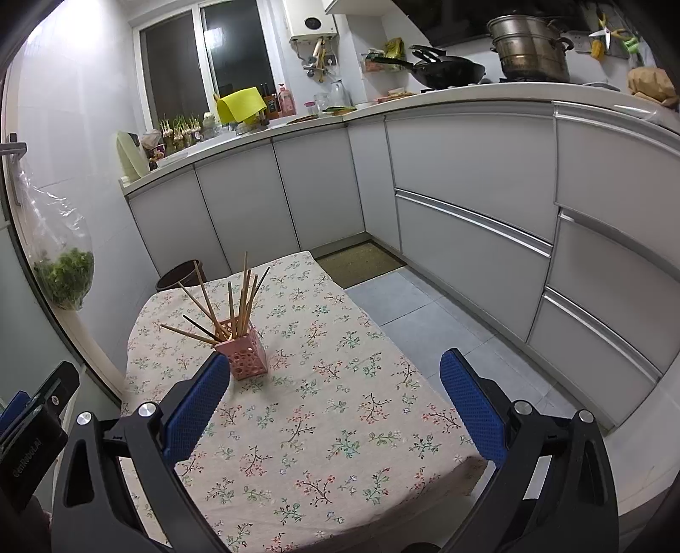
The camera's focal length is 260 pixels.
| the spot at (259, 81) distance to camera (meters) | 1.44 |
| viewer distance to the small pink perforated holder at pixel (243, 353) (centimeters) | 44 |
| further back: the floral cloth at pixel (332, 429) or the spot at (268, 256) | spot at (268, 256) |
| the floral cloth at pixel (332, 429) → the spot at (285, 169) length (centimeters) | 119 |
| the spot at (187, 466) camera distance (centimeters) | 29 |
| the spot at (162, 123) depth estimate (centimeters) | 128 |
